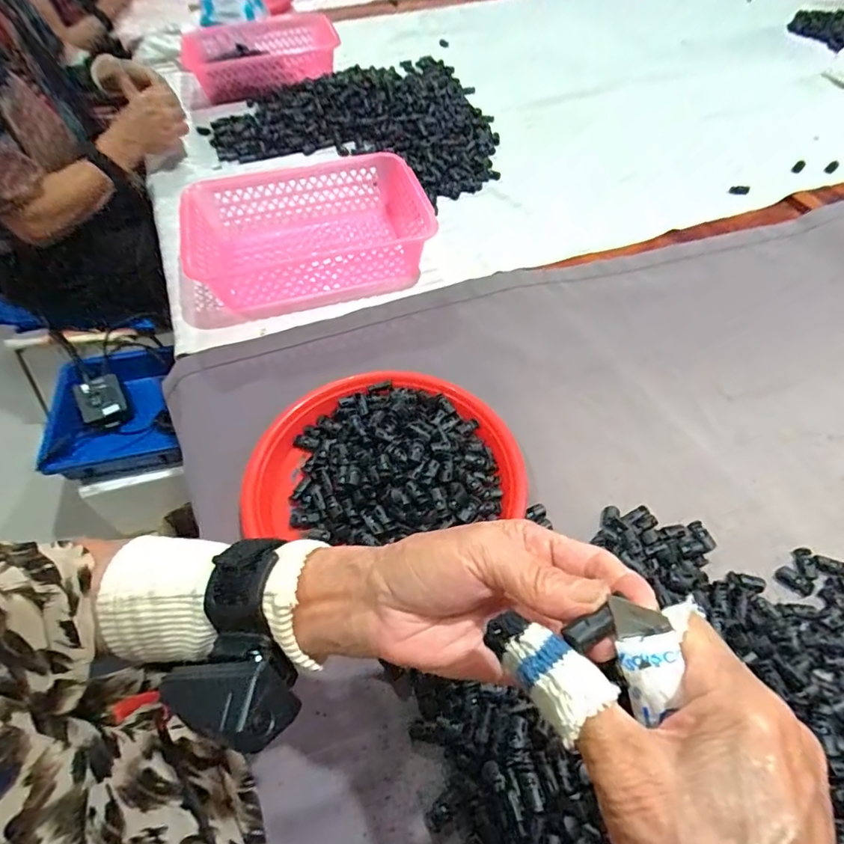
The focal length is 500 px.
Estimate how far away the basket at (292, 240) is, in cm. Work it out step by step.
Edge pixels: (179, 260), (436, 217)
Actual size ≈ 36.1 cm
Size in the image = √((436 − 179)² + (260 − 217)²) = 261 px
Depth = focal length × actual size ÷ size in the image = 500 × 36.1 ÷ 261 = 69.2 cm
